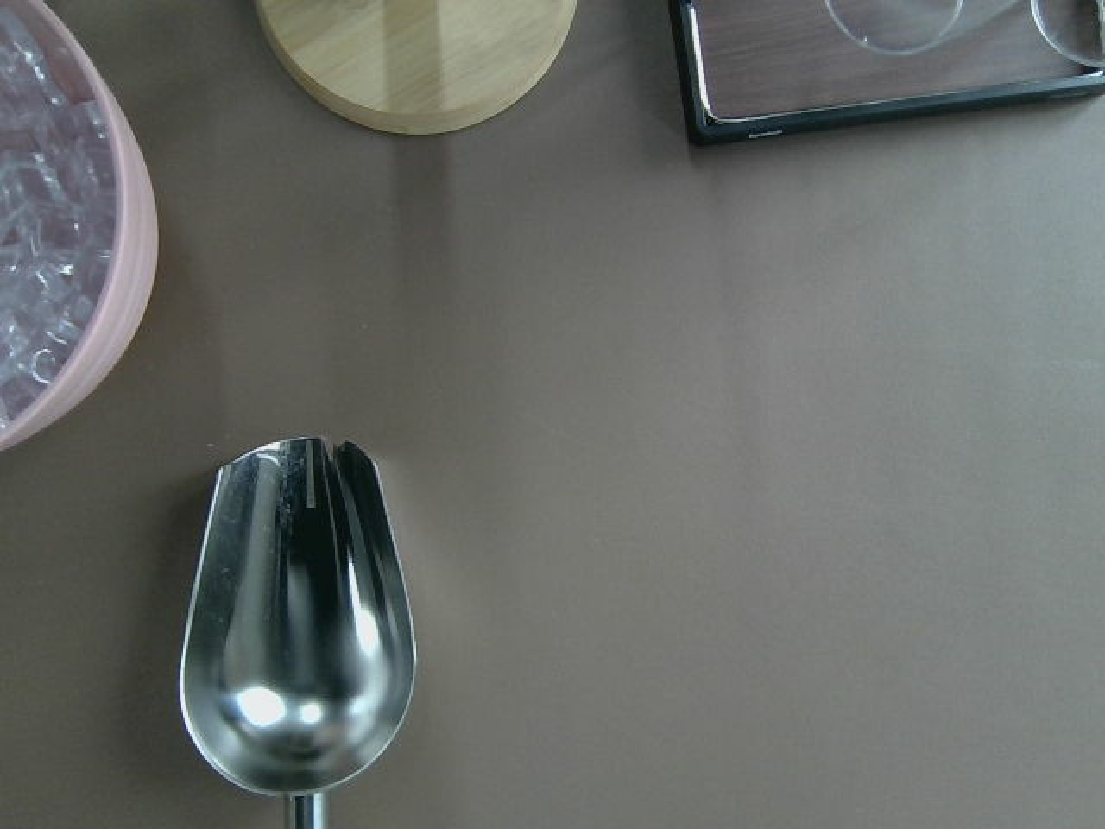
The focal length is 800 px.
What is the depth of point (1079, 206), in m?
0.379
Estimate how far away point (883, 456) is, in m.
0.373
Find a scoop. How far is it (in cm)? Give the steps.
Position in the image: (297, 664)
Endpoints: (278, 795), (330, 448)
Span in pixels = √((330 - 278)² + (795 - 448)²) = 351 px
Physical span ≈ 14.3 cm
Distance from the camera = focal length · physical span / span in pixels = 800 · 14.3 / 351 = 32.6 cm
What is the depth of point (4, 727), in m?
0.358
